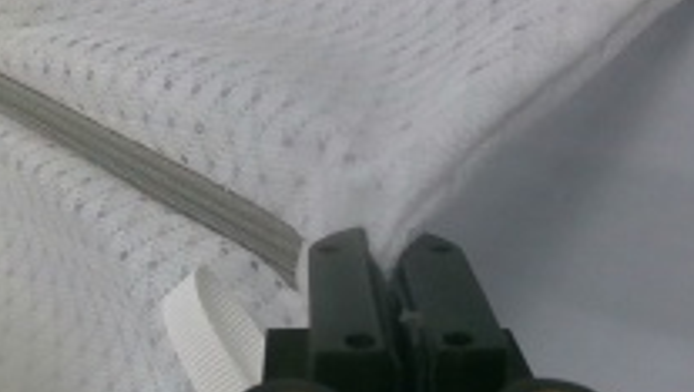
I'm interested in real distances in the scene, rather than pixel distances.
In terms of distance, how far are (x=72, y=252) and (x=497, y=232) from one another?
0.341 ft

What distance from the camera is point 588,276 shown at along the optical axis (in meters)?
0.141

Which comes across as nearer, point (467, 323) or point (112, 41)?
point (467, 323)

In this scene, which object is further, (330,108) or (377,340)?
(330,108)

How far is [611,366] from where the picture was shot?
0.438ft

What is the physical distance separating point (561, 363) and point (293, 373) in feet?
0.242

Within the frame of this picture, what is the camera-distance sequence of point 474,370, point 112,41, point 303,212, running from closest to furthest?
point 474,370 → point 303,212 → point 112,41

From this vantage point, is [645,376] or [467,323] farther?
[645,376]

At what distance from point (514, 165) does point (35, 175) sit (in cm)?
11.9

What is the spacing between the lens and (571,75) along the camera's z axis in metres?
0.134

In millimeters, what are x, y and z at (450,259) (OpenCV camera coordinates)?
(14, 9, 99)

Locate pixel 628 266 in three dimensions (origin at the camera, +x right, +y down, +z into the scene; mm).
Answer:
(53, 13, 138)

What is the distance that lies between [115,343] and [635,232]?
0.116 m

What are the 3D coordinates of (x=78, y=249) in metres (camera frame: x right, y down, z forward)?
(-0.067, 0.013, 0.178)

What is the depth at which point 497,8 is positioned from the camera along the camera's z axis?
0.170 meters

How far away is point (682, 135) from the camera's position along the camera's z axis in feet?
0.464

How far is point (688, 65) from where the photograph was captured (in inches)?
5.72

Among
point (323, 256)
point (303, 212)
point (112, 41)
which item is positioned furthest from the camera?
point (112, 41)

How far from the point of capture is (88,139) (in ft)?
0.598

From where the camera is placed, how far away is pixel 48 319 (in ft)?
0.580

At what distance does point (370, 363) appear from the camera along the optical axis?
0.250 ft

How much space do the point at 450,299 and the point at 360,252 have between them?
0.018m

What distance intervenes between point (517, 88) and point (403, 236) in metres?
0.037
